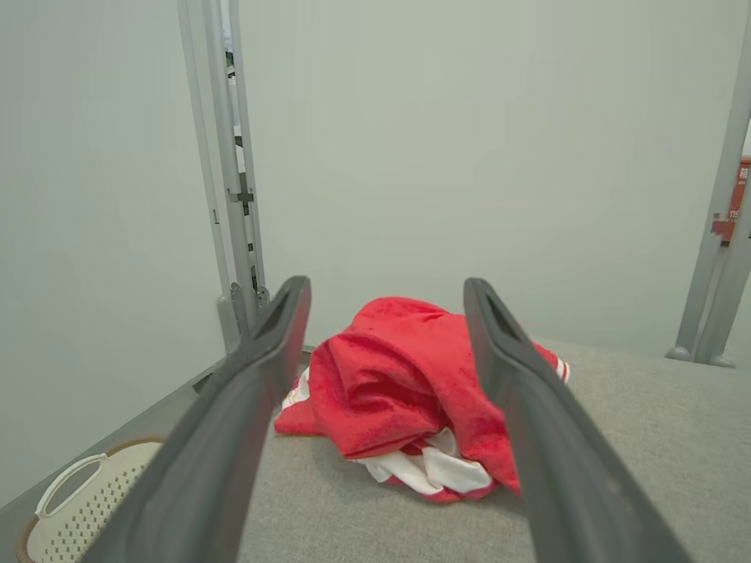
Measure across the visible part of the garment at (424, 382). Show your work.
Physical size ≈ 14.5 cm
Edges: (388, 481), (450, 312)
Apparent size = √((450 - 388)² + (481 - 312)²) = 180 px
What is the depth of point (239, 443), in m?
0.066
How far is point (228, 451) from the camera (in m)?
0.063
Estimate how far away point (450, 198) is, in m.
0.807
